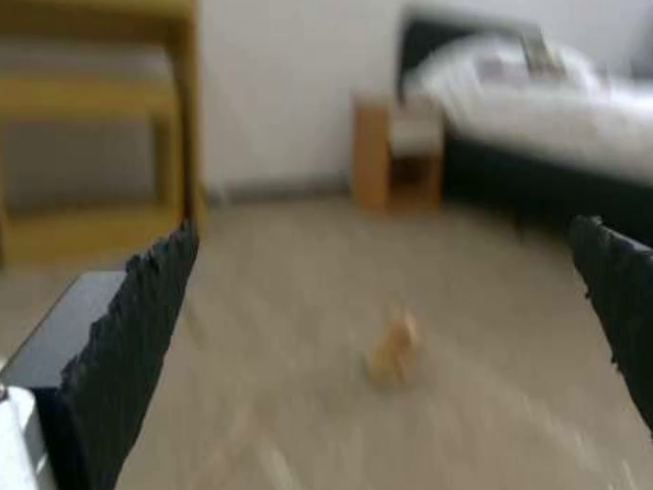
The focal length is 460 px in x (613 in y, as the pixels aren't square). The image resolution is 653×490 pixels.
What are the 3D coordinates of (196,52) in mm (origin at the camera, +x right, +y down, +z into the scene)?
(-486, -545, 1748)

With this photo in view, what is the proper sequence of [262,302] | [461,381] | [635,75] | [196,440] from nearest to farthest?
[196,440] → [461,381] → [262,302] → [635,75]

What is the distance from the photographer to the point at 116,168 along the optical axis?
6.931 ft

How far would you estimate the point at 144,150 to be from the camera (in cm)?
215.4

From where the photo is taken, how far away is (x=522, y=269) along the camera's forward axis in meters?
1.798

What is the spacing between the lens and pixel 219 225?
6.803 feet

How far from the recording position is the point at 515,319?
1432 mm

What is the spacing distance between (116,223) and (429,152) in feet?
4.998

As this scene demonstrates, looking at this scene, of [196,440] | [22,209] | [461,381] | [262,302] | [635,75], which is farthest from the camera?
[635,75]

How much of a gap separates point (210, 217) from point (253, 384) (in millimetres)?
1179

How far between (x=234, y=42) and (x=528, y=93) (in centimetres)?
142.9

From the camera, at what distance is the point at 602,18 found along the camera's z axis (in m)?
3.857

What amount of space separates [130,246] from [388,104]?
4.103ft

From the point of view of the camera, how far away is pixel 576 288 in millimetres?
1661

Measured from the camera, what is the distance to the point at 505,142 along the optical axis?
218.5cm

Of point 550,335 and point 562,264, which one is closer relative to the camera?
point 550,335

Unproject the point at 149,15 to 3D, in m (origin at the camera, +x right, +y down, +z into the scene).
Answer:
(-0.672, -0.657, 1.775)

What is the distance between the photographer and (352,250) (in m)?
1.901

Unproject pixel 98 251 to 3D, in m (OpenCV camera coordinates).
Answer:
(-0.827, 0.016, 1.714)

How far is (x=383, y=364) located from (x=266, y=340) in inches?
13.44

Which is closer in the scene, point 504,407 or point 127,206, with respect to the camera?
point 504,407

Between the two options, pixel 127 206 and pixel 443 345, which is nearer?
pixel 443 345

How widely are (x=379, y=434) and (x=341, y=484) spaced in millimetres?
147
